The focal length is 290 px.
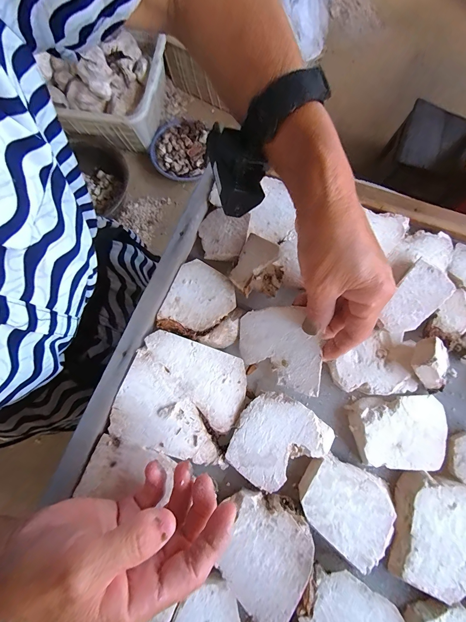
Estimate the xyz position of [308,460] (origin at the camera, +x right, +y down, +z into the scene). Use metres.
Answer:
(0.068, 0.136, 0.265)

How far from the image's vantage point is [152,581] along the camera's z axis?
169mm

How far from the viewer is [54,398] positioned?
1.132 feet

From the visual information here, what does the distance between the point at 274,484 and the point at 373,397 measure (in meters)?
0.121

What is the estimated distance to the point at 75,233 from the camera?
0.235m

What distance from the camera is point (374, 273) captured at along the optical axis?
0.199m

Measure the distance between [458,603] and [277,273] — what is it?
0.986ft

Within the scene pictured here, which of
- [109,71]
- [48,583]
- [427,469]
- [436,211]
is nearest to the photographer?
[48,583]

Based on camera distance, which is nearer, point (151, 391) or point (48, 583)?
point (48, 583)

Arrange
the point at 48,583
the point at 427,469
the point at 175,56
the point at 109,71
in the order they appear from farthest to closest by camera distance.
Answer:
the point at 175,56
the point at 109,71
the point at 427,469
the point at 48,583

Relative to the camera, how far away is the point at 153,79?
3.744 ft

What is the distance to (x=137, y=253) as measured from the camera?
424 millimetres

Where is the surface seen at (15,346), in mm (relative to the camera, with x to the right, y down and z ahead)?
(-169, 28, 227)

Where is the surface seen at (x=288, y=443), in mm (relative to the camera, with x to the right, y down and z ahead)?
(48, 115, 254)

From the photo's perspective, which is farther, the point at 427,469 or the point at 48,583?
the point at 427,469

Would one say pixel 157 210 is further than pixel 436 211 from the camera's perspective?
Yes

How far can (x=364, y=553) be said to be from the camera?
0.771 ft

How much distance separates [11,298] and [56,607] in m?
0.183

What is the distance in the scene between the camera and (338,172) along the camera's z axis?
187 mm

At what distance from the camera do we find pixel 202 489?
0.201 metres

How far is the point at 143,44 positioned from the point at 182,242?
1.441m

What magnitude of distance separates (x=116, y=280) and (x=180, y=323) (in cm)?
14.5

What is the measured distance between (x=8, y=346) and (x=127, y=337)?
0.288 ft
